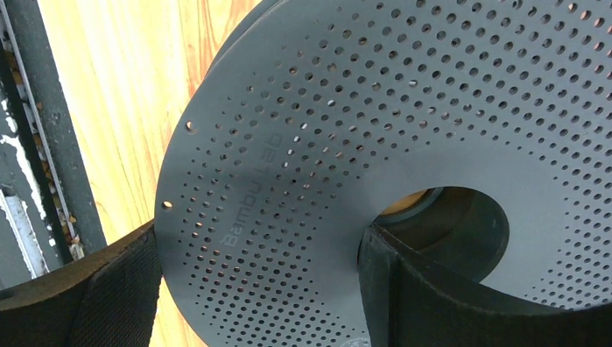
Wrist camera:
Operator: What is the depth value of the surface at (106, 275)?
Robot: Roughly 8.9 cm from the viewpoint.
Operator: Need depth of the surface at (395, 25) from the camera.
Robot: Somewhere near 9.8 cm.
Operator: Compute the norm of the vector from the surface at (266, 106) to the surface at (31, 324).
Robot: That's roughly 7.2 cm.
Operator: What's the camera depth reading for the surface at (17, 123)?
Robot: Around 17.0 cm.
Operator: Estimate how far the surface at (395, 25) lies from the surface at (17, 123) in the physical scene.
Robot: 17.6 cm
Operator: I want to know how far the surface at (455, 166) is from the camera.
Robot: Roughly 11.9 cm.
